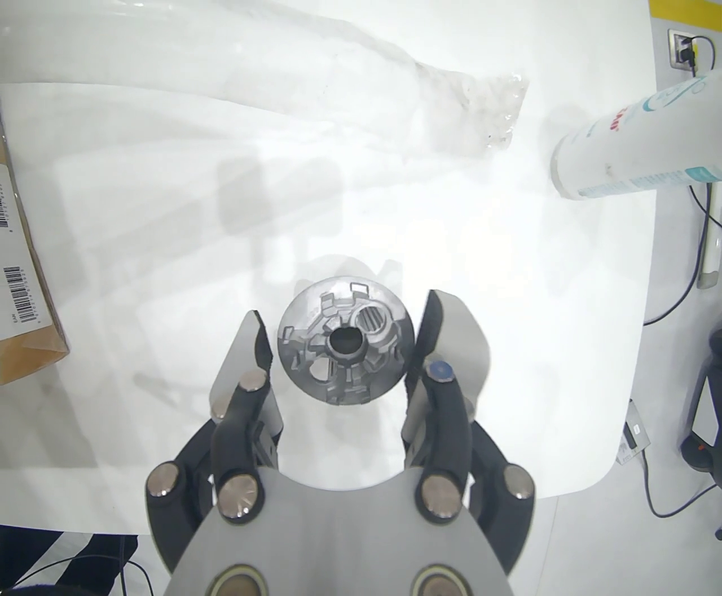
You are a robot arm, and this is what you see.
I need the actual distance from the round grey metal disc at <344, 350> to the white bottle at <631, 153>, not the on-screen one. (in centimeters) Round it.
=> 15 centimetres
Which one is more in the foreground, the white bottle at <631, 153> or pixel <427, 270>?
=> the white bottle at <631, 153>
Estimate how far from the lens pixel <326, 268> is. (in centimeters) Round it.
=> 16 centimetres
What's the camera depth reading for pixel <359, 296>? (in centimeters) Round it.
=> 11 centimetres
